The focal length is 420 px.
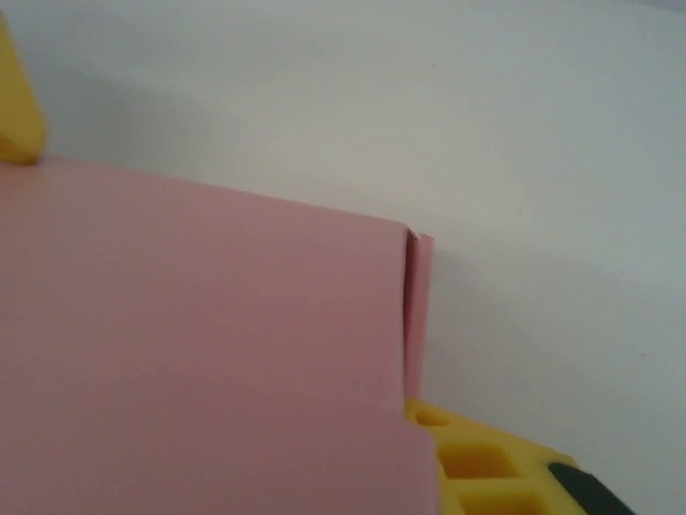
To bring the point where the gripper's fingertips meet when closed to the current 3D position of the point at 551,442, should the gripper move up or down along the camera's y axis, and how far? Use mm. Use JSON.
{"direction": "down", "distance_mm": 23}

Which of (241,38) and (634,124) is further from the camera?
(241,38)

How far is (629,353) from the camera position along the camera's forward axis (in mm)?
149

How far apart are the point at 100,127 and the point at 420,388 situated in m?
0.201

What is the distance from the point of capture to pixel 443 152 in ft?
0.690

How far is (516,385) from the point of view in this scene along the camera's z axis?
141mm

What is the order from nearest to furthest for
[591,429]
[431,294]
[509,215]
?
[591,429] < [431,294] < [509,215]

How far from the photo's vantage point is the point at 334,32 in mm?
280

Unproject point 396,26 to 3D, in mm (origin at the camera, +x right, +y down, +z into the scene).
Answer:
(35, -160, 288)

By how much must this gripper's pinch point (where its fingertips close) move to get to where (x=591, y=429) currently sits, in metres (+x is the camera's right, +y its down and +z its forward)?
(0.078, 0.020, 0.039)

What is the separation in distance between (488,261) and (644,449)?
0.080 metres

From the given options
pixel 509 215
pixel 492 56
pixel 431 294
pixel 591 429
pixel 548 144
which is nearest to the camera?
pixel 591 429

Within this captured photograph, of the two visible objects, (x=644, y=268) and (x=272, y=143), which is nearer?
(x=644, y=268)

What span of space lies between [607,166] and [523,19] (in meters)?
0.157

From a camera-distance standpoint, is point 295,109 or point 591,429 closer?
point 591,429

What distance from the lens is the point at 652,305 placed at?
0.161m

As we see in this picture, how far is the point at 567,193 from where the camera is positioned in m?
0.196

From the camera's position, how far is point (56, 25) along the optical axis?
0.272 metres

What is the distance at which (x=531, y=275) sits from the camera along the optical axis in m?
0.168

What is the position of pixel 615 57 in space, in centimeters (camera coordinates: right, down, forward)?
(17.8, -13.1, 27.3)

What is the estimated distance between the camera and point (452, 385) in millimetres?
140

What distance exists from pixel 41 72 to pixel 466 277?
26.2cm

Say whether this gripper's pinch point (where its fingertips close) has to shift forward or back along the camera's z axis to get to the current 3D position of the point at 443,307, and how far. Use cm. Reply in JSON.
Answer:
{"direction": "forward", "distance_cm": 6.4}

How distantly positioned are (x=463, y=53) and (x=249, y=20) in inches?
5.78

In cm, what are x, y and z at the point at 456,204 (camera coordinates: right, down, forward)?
(5.0, -2.4, 19.0)

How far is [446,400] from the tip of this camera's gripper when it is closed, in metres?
0.055

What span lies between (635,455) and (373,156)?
0.156 m
